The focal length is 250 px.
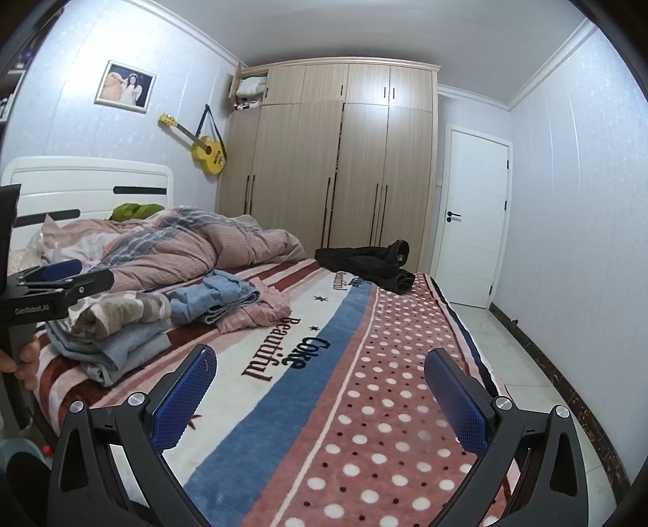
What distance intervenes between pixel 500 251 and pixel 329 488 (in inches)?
121.49

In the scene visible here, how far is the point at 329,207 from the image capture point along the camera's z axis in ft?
7.282

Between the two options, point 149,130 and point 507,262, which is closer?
point 149,130

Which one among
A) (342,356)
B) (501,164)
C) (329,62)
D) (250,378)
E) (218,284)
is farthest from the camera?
(501,164)

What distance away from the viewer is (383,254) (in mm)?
1170

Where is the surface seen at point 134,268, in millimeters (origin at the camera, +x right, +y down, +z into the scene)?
(-693, -28, 755)

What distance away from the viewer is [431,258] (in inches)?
104.12

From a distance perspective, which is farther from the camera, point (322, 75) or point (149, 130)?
point (322, 75)

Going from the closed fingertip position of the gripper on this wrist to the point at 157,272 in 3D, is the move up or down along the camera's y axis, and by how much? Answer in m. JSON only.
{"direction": "up", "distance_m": 0.051}

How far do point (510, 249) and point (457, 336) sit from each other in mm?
2393

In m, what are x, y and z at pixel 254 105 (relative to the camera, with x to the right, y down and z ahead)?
(-0.699, -1.864, 2.203)

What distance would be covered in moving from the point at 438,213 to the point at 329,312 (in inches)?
92.16

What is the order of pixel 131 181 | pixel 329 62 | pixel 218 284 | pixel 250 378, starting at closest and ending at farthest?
pixel 250 378, pixel 218 284, pixel 131 181, pixel 329 62

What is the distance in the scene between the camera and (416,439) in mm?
272

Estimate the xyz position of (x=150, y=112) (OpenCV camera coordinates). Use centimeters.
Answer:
(-135.8, -132.4, 133.9)

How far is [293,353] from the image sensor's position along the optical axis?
0.500 metres

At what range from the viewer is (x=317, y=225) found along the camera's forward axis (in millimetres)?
2290

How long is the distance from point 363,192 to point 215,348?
77.64 inches

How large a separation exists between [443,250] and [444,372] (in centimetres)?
287.0

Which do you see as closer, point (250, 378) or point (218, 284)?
point (250, 378)

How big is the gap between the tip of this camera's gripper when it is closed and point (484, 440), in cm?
9.3

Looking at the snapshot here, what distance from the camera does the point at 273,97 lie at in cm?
210.4

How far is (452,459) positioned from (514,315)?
2484 mm

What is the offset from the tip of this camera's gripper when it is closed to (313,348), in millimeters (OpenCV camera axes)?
(-11, 122, 399)

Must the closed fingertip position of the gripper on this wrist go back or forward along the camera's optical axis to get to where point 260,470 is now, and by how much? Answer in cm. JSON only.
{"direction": "forward", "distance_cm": 9.0}

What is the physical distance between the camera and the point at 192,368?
0.088m

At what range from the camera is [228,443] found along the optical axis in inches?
9.92
